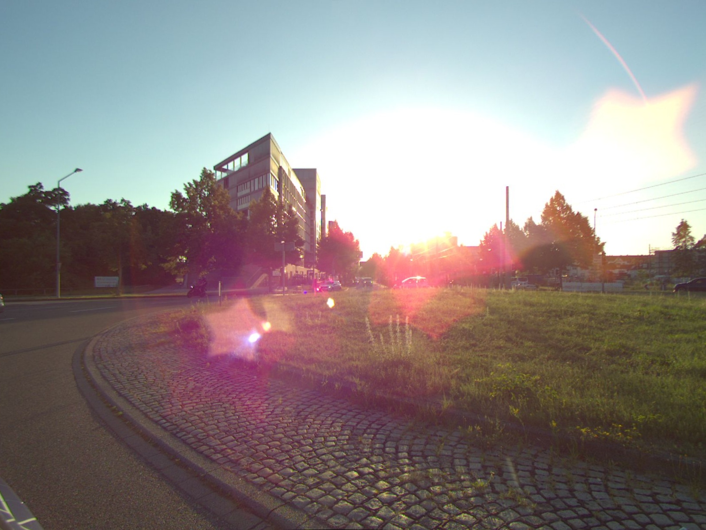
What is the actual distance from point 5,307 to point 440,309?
52.4 ft

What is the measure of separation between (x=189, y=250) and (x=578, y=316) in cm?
3975

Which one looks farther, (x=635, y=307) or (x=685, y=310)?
(x=635, y=307)

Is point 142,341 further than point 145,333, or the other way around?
point 145,333

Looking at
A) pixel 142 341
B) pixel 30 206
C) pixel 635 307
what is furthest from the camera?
pixel 30 206

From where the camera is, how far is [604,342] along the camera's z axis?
7.19 meters

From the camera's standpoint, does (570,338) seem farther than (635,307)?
No

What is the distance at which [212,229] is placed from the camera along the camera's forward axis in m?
46.0

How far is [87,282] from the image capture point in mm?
63630

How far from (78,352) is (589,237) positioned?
72172 mm

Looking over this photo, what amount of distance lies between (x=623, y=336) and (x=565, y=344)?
1.76 m

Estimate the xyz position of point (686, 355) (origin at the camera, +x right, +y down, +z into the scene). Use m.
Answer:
(4.63, 1.21, 6.26)

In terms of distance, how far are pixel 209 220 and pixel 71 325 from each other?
109 ft

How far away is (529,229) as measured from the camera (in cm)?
8011

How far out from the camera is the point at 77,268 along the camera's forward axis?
207 ft

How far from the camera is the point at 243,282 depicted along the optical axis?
2957 inches

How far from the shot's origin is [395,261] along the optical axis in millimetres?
80009

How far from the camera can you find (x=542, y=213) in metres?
71.9

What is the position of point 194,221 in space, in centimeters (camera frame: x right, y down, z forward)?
(-1608, -425, 4423)

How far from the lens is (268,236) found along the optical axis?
54237 mm

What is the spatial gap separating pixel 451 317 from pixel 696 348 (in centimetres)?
554

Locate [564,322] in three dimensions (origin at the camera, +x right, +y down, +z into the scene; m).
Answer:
(4.96, 1.31, 10.50)

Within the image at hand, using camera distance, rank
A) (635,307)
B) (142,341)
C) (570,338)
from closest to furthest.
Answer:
1. (570,338)
2. (142,341)
3. (635,307)
